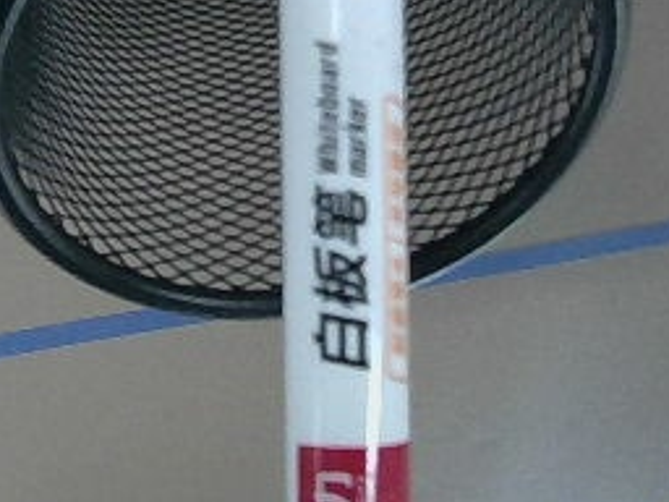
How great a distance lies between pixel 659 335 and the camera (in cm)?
41.8

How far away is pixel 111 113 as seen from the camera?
216 millimetres

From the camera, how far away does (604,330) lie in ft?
1.344

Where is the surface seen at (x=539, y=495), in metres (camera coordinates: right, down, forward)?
(0.080, 0.095, 0.484)

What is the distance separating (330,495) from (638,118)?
0.735ft

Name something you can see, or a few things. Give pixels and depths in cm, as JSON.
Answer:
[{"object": "red pen", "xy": [343, 328], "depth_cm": 13.9}]

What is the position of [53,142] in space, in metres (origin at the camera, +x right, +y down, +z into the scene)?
(-0.046, -0.018, 0.197)

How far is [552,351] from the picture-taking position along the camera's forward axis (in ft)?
1.356

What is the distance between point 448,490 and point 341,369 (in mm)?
340

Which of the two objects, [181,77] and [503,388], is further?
[503,388]

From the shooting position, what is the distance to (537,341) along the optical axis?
40.7 centimetres

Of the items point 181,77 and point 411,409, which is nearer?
point 181,77

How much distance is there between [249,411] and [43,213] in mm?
228

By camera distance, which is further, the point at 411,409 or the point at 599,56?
the point at 411,409

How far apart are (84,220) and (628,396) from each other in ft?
0.948

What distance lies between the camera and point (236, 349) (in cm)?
38.0

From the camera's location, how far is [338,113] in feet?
0.454

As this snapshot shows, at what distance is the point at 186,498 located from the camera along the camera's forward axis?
43.9cm
